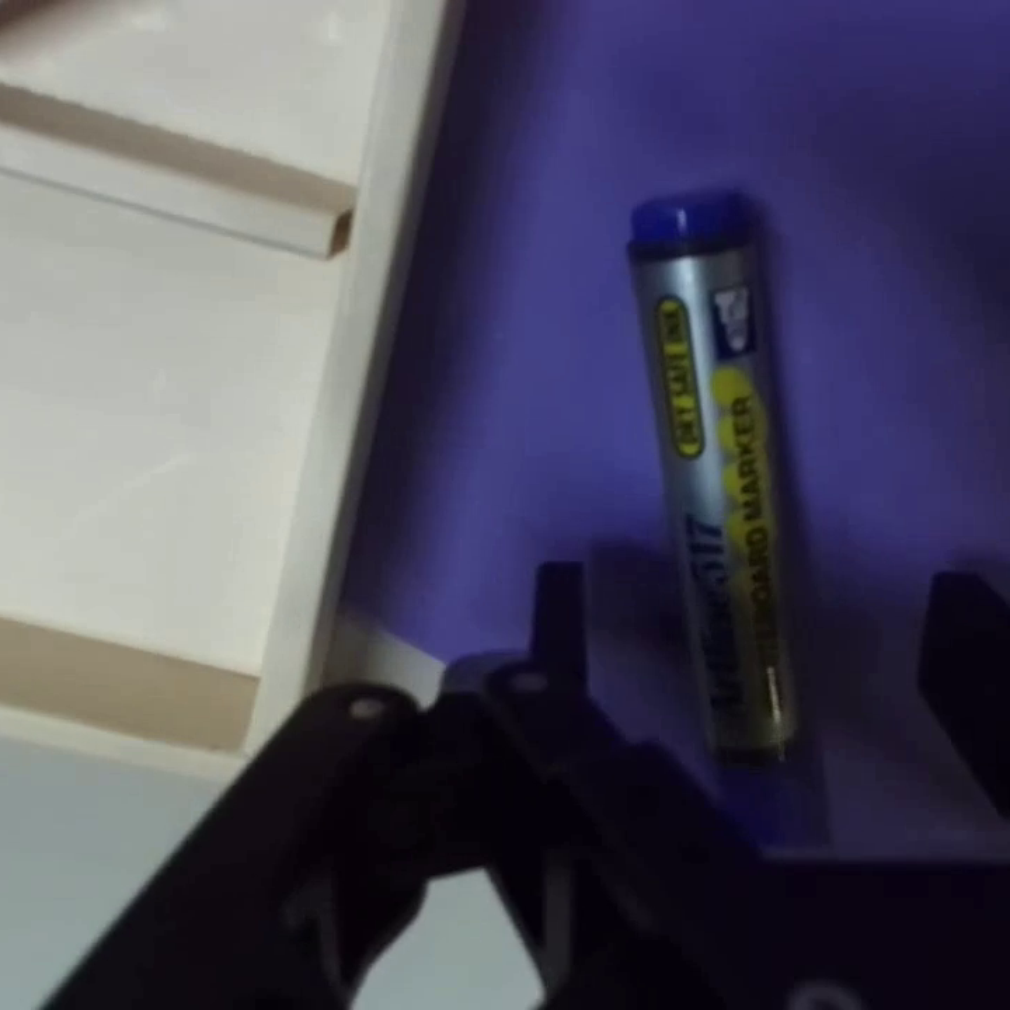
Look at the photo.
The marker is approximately 1.8 cm in width.
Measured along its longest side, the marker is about 9.2 cm.
